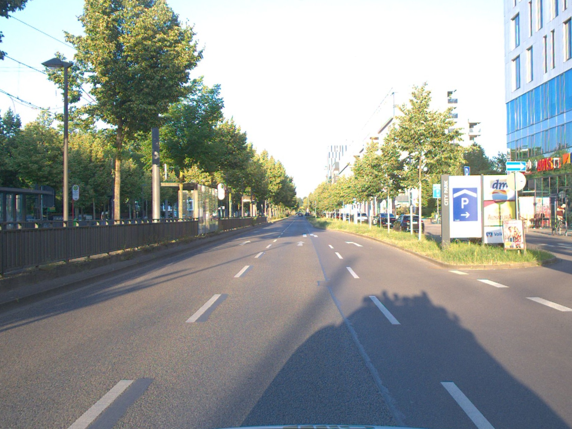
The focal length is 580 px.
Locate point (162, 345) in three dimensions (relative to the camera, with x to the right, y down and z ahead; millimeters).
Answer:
(-1433, 1451, 6750)

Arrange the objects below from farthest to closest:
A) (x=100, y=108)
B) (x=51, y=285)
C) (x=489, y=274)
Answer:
(x=100, y=108) → (x=489, y=274) → (x=51, y=285)

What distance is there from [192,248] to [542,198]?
31684 millimetres

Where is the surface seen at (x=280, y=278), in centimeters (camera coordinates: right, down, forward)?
(-12, 144, 1369)

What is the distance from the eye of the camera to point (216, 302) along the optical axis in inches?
391

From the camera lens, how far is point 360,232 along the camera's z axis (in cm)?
4201

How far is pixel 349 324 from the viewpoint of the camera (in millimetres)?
8074

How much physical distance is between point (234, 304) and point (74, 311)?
254cm

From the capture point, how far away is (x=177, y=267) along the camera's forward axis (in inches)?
637

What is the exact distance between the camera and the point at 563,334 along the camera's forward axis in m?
7.30

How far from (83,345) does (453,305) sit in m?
5.88

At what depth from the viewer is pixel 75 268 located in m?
13.3

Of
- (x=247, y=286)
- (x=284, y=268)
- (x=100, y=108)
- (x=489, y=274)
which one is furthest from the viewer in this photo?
(x=100, y=108)

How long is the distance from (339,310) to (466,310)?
2016mm

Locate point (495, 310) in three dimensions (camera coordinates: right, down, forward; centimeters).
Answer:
(327, 144, 895)

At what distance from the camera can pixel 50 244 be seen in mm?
12457

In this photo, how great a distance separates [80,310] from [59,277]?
11.9 ft

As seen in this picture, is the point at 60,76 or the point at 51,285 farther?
the point at 60,76

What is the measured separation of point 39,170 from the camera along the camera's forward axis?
37566mm

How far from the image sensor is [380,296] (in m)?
10.9

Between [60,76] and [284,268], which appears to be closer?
[284,268]

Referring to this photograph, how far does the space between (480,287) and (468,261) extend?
5.64 meters

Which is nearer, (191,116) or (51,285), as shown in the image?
(51,285)
